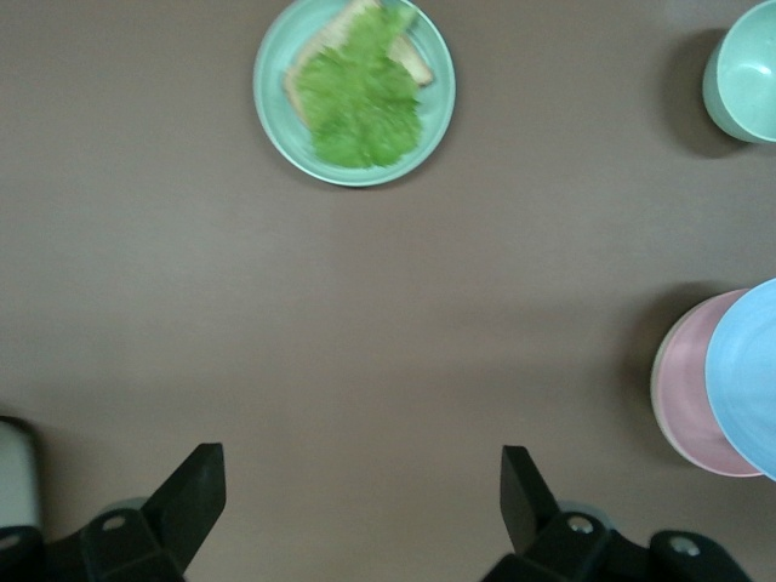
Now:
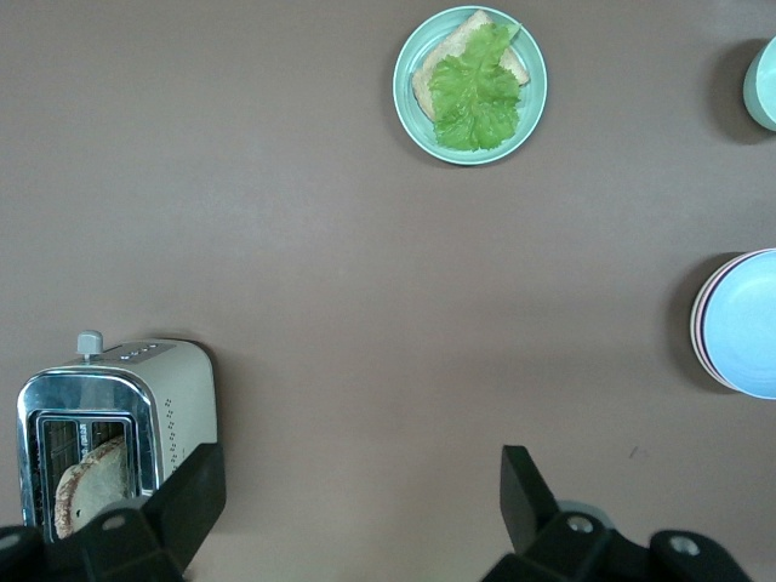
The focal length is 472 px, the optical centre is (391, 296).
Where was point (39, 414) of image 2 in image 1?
out of view
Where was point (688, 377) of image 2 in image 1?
[651, 453]
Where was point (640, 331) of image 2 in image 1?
[589, 395]
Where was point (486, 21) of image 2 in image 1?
[373, 3]
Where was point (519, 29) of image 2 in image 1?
[417, 14]
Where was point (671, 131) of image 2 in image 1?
[617, 142]
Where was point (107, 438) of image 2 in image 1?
out of view
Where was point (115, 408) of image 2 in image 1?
out of view
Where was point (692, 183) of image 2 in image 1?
[647, 207]
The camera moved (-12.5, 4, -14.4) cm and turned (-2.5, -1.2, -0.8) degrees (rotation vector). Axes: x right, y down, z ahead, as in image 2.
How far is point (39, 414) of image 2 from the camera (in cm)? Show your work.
Same point in image 1: out of view, so can't triangulate
Depth by eye ≈ 49.2 cm
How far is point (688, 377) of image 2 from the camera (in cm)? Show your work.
Same point in image 1: (651, 453)
Lens distortion: small
Without the rotation = (651, 453) rotated by (2.5, 1.2, 0.8) degrees = (658, 436)
Shift in y = 436 − 377 = 59 px
Pixels from centre = 436 − 296 = 140 px
Depth = (focal length × move down − pixels from centre × move ahead) ÷ shift = (472 × 4 − 140 × (-14.4)) ÷ 59 = (1888 − (-2016)) ÷ 59 = 3904 ÷ 59 = 66.2 cm
